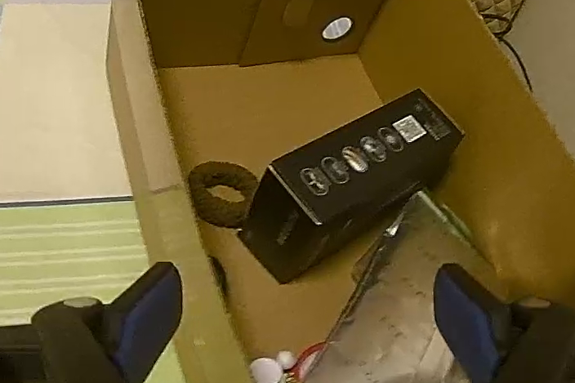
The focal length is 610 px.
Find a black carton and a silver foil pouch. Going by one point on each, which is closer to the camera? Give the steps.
Black carton: pixel (328, 189), depth ≈ 32.2 cm
Silver foil pouch: pixel (383, 377), depth ≈ 26.9 cm
Comparison: 26.9 < 32.2
Closer: silver foil pouch
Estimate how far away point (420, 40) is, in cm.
43.4
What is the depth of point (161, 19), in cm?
39.2
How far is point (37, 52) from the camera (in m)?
0.408
